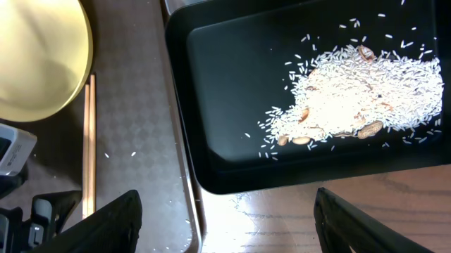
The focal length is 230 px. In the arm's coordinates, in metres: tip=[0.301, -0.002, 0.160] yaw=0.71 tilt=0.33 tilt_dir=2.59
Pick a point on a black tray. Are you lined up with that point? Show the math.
Black tray: at (234, 38)
Going straight down, the gripper lands at: (239, 139)
Error right in the image ≈ -0.006 m
Error up in the image ≈ 0.111 m
Image right, in the arm's axes = (cos(yaw), sin(yaw)) = (cos(0.71), sin(0.71)) = (0.758, 0.652)
Image up, in the arm's axes = (-sin(yaw), cos(yaw)) = (-0.652, 0.758)
Move = error right × image right + error up × image up = -0.006 × (0.758, 0.652) + 0.111 × (-0.652, 0.758) = (-0.077, 0.080) m
New position = tip + move = (0.301, -0.002) + (-0.077, 0.080) = (0.224, 0.078) m
Length of the move = √((-0.077)² + 0.080²) = 0.111 m
Lined up (within 0.02 m)? 0.111 ≥ 0.02, so no
